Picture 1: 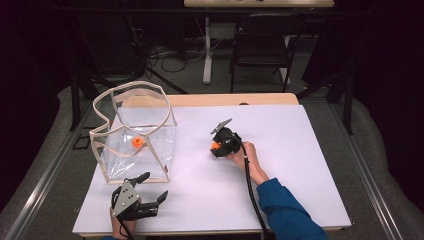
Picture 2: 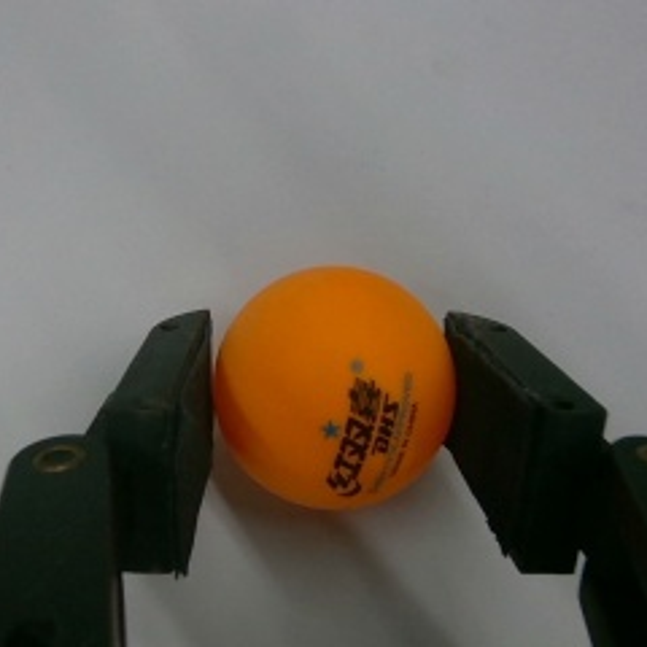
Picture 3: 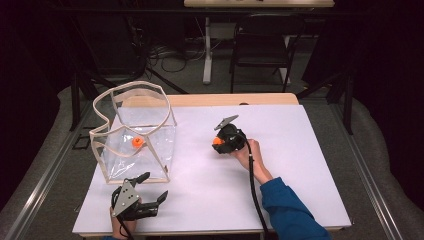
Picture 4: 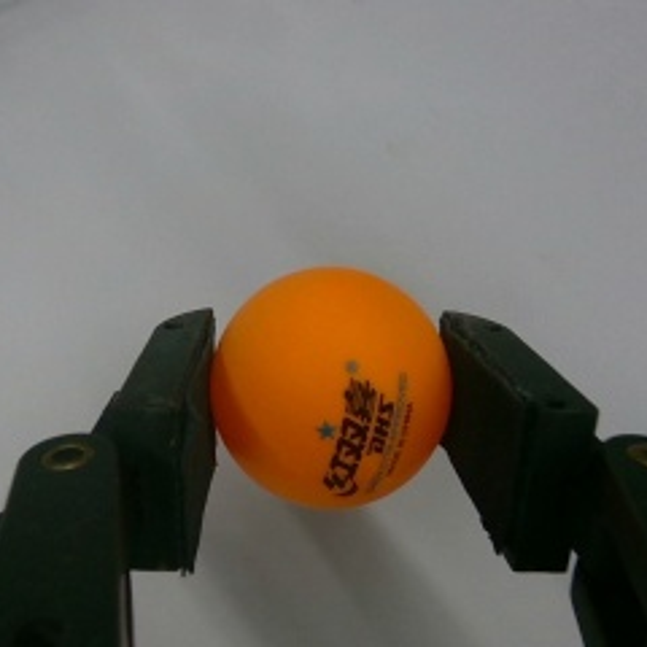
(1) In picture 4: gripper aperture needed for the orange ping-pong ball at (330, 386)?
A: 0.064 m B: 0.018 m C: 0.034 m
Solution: C
